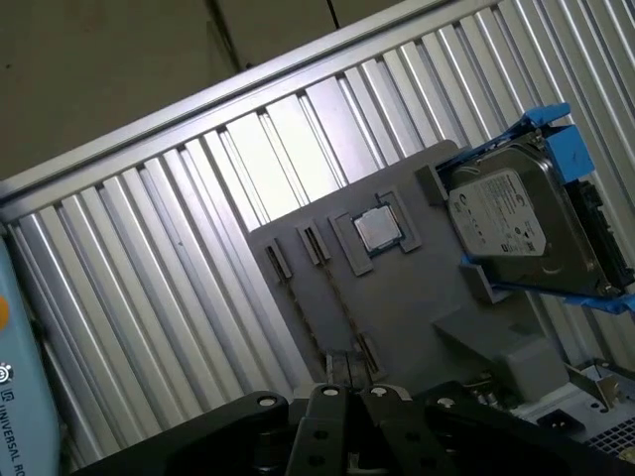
the spot at pixel x=129, y=154 vs the dull brown floor at x=119, y=59 closest - The spot at pixel x=129, y=154.
point-to-point distance the dull brown floor at x=119, y=59–the spot at pixel x=43, y=379 - 76.6 cm.
Distance (the spot at pixel x=378, y=420, the spot at pixel x=351, y=315) - 24.9 cm.
measured depth of the spot at pixel x=378, y=420 - 9.7 cm.
distance to the spot at pixel x=518, y=58 minus distance to the spot at pixel x=43, y=379 - 4.9 cm.
camera range to the spot at pixel x=469, y=232 - 32.2 cm.
measured distance the spot at pixel x=346, y=166 to the spot at pixel x=469, y=232 - 12.0 cm.
depth to the spot at pixel x=351, y=315 - 34.5 cm.
